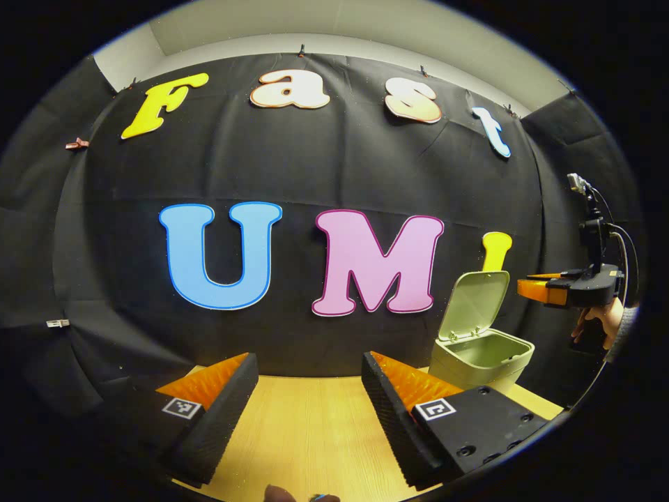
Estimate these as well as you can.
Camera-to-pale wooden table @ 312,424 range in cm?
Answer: 40.0 centimeters.
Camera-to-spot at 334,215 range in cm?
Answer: 51.4 centimeters.
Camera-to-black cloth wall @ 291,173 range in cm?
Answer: 49.5 centimeters.
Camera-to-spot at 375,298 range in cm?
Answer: 55.3 centimeters.
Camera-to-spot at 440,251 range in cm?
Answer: 55.1 centimeters.
